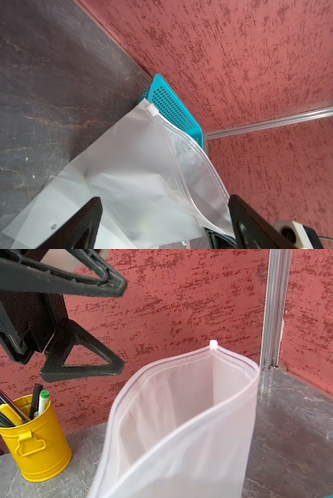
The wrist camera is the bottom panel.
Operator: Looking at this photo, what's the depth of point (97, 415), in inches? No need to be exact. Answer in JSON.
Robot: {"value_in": 24}
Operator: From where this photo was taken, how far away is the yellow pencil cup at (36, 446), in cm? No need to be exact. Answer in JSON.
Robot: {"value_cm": 39}
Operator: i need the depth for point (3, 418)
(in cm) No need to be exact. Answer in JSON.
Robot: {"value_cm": 37}
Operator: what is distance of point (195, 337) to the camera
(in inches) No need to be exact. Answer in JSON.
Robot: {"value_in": 25}
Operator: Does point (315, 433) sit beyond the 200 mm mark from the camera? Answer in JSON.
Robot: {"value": true}
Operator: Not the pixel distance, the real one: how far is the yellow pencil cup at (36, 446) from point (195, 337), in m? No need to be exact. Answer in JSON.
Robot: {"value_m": 0.41}
